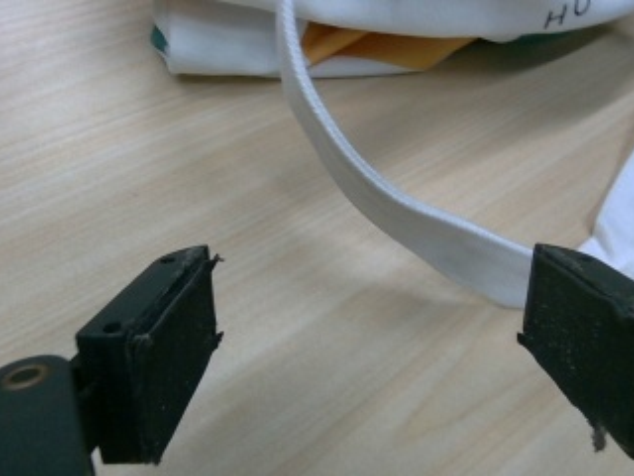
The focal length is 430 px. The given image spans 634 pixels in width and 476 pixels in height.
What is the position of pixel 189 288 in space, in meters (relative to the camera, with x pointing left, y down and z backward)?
(0.025, 0.010, -0.084)

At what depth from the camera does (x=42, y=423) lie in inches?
2.14

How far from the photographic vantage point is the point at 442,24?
172 millimetres

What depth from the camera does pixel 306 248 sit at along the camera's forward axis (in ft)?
0.506

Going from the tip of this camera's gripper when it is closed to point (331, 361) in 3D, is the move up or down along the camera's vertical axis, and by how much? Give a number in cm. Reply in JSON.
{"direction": "down", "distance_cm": 3.1}

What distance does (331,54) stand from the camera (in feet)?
0.636

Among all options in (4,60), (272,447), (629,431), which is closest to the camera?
(629,431)

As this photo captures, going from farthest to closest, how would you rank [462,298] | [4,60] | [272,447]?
1. [4,60]
2. [462,298]
3. [272,447]

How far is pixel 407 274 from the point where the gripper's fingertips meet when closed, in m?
0.043

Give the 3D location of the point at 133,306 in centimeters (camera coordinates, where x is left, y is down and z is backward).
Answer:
(3.0, 1.1, -7.2)

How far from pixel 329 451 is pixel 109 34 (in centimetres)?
20.4

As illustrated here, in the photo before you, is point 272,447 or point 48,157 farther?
point 48,157

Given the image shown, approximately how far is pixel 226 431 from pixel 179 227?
0.071 m

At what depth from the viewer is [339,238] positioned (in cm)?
15.7

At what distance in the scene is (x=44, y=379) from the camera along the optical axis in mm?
62

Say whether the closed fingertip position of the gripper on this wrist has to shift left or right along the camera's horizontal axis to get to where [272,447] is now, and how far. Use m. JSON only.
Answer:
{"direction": "left", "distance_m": 0.027}

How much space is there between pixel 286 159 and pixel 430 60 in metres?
0.090

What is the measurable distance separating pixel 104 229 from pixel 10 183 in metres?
0.040

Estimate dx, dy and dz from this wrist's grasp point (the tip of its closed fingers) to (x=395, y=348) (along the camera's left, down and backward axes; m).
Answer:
(-0.010, 0.028, -0.025)

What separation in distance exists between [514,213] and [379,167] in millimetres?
58

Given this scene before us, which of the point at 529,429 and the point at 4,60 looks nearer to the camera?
the point at 529,429

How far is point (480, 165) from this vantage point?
18.4cm

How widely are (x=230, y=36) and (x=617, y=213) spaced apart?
7.00 inches

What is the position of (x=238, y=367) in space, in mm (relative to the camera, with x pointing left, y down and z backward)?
(23, 39, -131)

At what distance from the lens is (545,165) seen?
188mm

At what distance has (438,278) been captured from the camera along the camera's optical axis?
0.500 feet

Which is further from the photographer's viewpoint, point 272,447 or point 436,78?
point 436,78
